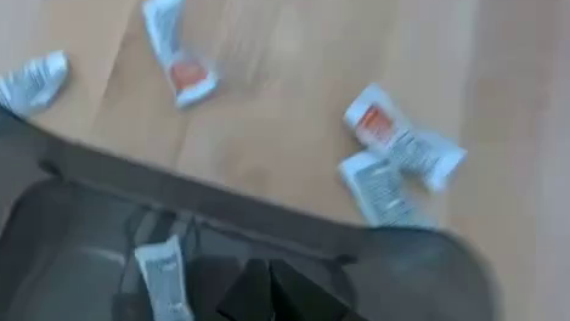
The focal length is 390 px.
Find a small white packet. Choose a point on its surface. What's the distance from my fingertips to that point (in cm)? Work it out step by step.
Where the fingertips would meet: pixel (264, 273), depth: about 11.0 cm
Small white packet: pixel (425, 156), depth: about 20.1 cm
Forward = object depth - fingertip depth = 20.1 - 11.0 = 9.1 cm
Right of the fingertips: about 9.1 cm
Down from the fingertips: about -4.4 cm
Straight-line distance = sqrt(forward^2 + right^2 + down^2) = sqrt(9.1^2 + 9.1^2 + (-4.4)^2) = 13.6 cm
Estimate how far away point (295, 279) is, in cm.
9.2
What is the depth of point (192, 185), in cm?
19.6
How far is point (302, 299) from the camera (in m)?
0.079
